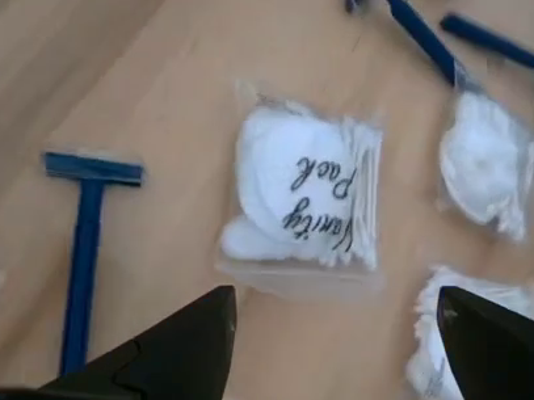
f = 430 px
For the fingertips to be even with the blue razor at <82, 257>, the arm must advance 7 cm.
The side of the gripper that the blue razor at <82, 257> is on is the left.
